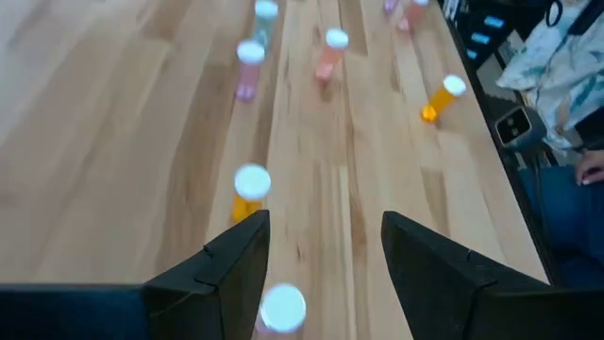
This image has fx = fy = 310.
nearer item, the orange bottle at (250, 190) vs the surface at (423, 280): the surface at (423, 280)
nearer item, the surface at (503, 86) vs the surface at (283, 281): the surface at (283, 281)
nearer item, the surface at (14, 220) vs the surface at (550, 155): the surface at (14, 220)
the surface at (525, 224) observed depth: 366mm
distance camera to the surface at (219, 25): 405mm
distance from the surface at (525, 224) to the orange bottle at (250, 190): 341mm
